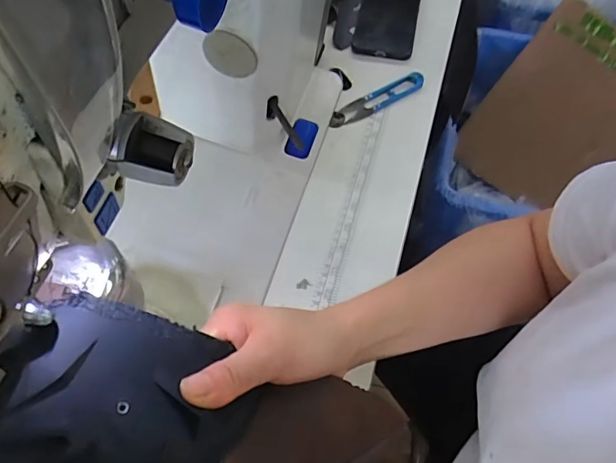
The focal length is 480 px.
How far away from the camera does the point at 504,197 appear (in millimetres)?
1078

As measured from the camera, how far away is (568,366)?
0.271 meters

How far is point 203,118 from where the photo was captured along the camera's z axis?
50.7cm

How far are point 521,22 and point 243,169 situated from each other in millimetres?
831

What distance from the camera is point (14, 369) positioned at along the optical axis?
0.228 meters

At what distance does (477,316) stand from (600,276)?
11.1cm

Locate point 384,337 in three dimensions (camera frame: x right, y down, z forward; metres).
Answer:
(0.052, 0.072, 0.328)

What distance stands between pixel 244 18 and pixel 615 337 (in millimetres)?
329

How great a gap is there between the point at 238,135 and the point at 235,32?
0.480 ft

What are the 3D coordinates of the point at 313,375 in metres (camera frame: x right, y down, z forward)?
(0.004, 0.086, 0.290)

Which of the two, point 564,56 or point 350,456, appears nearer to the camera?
point 350,456

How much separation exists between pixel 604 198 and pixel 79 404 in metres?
0.336

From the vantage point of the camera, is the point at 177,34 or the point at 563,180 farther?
the point at 563,180

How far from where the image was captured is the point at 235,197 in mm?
502

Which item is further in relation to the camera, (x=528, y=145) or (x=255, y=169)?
(x=528, y=145)

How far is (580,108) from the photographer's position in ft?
3.291

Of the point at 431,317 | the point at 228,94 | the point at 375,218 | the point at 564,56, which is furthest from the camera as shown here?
the point at 564,56

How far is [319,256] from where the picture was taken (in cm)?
48.4

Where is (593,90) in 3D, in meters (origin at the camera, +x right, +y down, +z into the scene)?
(0.596, -0.294, 0.981)

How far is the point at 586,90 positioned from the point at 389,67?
590mm

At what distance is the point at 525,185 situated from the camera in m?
1.091

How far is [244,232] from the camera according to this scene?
0.488m

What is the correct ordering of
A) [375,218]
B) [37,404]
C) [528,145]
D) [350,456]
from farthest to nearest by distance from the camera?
1. [528,145]
2. [375,218]
3. [350,456]
4. [37,404]
